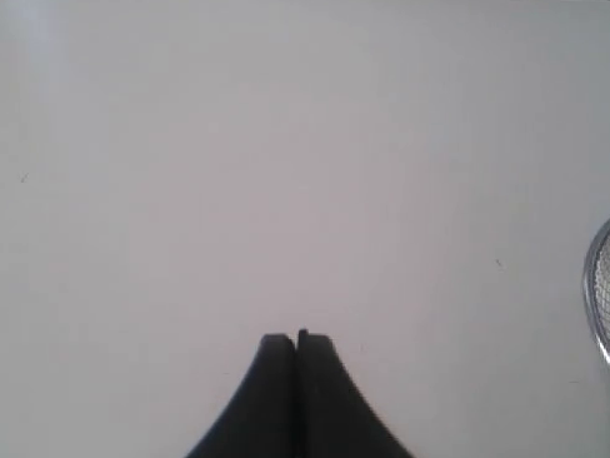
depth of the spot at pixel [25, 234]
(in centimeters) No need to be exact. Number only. 45
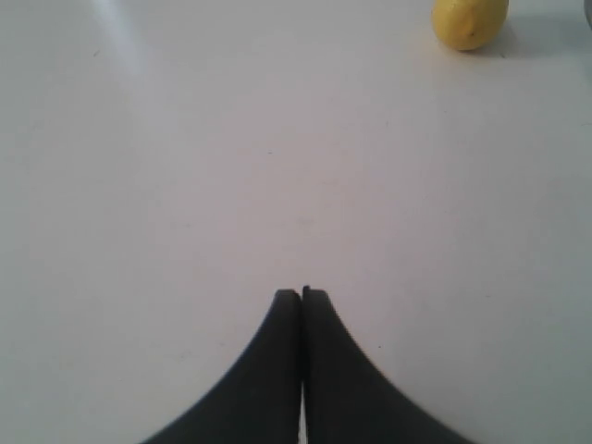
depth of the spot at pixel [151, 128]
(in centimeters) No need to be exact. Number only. 35
